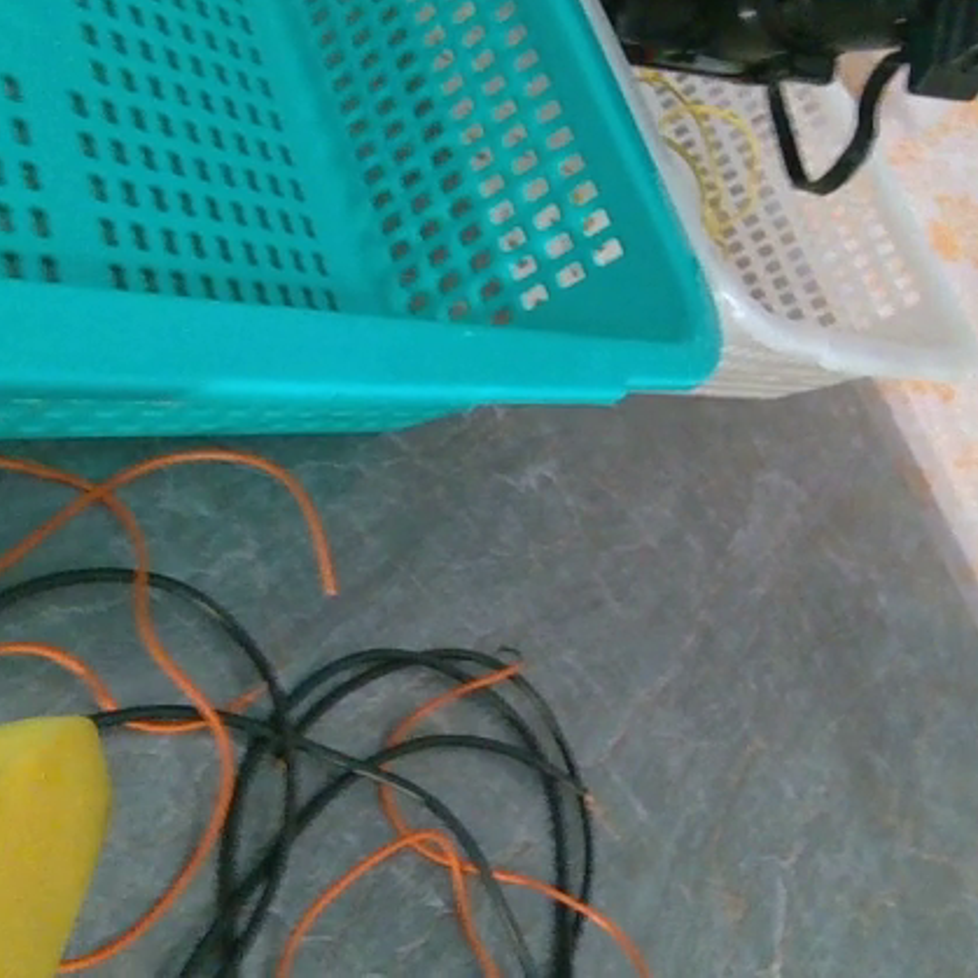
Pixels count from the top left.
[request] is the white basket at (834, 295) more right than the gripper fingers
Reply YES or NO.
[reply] YES.
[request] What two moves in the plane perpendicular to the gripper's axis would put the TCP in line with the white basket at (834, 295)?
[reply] Go 15.5 cm right and 8.4 cm down.
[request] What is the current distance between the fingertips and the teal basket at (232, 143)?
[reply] Estimated at 26.9 cm.
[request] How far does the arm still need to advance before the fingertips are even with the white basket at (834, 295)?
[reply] Still 41.0 cm.
